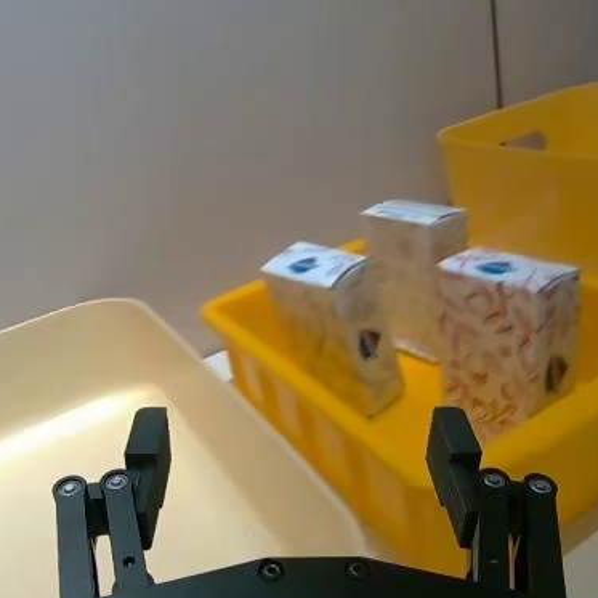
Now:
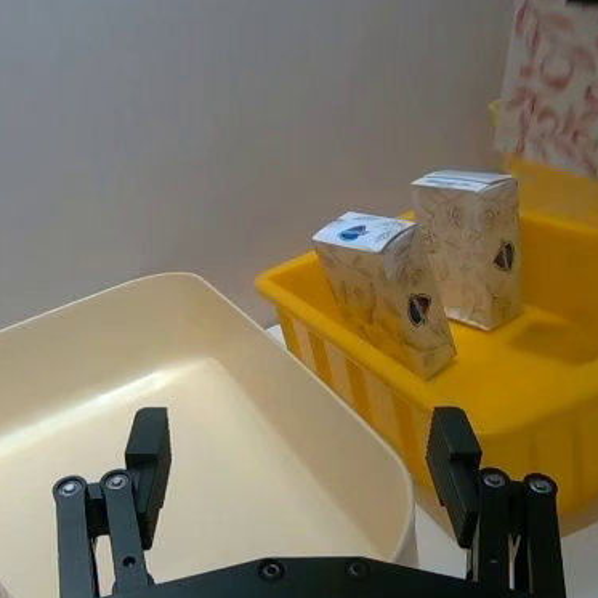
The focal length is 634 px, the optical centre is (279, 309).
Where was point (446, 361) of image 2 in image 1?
[394, 395]
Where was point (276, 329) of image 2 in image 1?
[219, 362]
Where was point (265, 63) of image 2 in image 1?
[215, 87]
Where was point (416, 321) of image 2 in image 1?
[365, 356]
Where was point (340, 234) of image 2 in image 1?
[290, 266]
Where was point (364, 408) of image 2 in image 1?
[312, 446]
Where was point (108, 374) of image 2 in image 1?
[43, 404]
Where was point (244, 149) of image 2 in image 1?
[192, 174]
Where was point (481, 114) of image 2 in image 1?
[430, 145]
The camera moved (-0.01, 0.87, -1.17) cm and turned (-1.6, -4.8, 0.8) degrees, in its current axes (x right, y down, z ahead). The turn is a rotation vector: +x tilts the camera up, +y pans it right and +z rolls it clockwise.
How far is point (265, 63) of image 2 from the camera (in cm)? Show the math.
Match in image 1: (215, 87)
Lens distortion: small
Corrected for the turn = (215, 87) rotated by (1.6, 4.8, -0.8) degrees = (265, 69)
Disparity in y = 69 − 63 = 6 px, too small to triangulate
Depth ≈ 46.5 cm
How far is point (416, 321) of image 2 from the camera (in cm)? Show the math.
Match in image 1: (365, 356)
Lens distortion: small
Corrected for the turn = (365, 356) rotated by (1.6, 4.8, -0.8) degrees = (420, 337)
Disparity in y = 337 − 321 = 16 px
Pixels from centre = 337 − 309 = 28 px
Depth = (focal length × move down − pixels from centre × move ahead) ÷ disparity = (634 × 0.87 − 28 × (-1.17)) ÷ 16 = (551.58 − (-32.76)) ÷ 16 = 584.34 ÷ 16 = 36.5 cm
